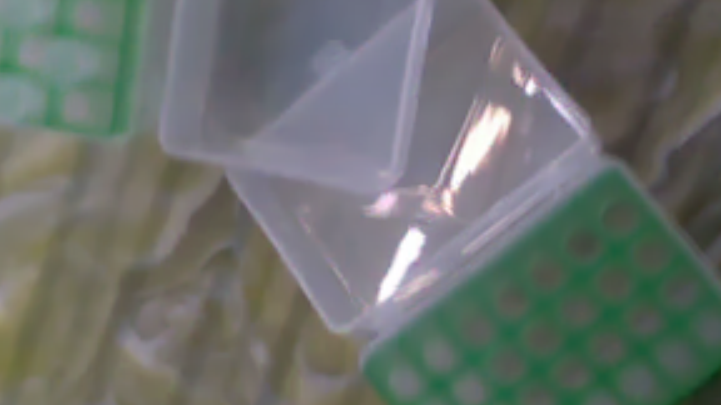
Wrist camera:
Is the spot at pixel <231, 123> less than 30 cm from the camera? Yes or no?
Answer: No
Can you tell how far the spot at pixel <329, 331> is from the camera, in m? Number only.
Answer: 0.564
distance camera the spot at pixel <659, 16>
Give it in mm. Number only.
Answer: 514
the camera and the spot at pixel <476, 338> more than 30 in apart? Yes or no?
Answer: No
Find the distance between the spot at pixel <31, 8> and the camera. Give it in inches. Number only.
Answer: 16.3
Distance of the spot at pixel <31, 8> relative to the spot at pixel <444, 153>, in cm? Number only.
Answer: 19.7
